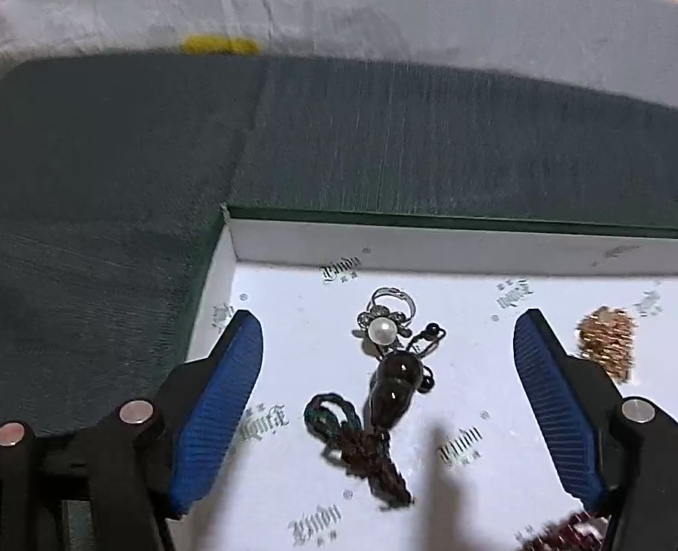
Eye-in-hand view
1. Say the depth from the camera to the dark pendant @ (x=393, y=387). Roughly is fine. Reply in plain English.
Somewhere near 0.16 meters.
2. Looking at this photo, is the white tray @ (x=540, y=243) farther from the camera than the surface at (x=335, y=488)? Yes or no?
Yes
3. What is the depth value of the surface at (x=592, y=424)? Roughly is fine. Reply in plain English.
0.07 meters.
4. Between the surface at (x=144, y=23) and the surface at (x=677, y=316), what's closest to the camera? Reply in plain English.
It's the surface at (x=677, y=316).
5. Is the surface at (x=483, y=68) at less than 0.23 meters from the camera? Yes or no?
No
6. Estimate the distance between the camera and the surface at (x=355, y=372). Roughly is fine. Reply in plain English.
Somewhere near 0.18 meters.
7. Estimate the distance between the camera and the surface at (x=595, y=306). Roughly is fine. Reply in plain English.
I'd estimate 0.19 meters.
